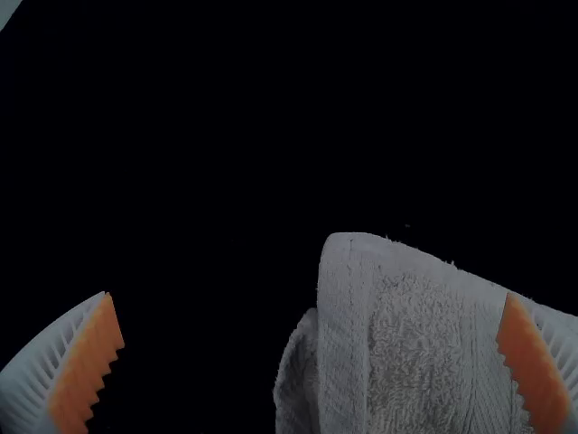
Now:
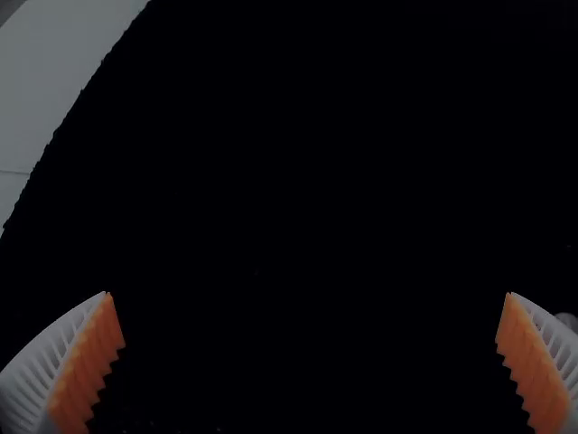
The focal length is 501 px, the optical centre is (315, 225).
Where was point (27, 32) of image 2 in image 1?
out of view
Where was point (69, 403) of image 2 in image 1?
on the gripper
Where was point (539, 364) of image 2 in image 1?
on the gripper
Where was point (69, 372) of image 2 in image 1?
on the gripper
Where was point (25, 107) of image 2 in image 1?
out of view
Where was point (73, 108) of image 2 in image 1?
out of view
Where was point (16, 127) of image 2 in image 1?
out of view
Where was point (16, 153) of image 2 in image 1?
out of view
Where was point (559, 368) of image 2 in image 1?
on the gripper
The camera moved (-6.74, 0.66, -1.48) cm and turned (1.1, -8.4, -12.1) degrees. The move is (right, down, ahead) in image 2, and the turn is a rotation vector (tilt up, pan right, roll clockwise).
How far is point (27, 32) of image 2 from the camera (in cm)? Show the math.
In image 1: out of view, so can't triangulate
Estimated depth ~ 37.6 cm
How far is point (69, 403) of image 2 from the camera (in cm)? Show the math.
In image 1: it moves with the camera, so can't triangulate
Estimated depth ~ 8.2 cm
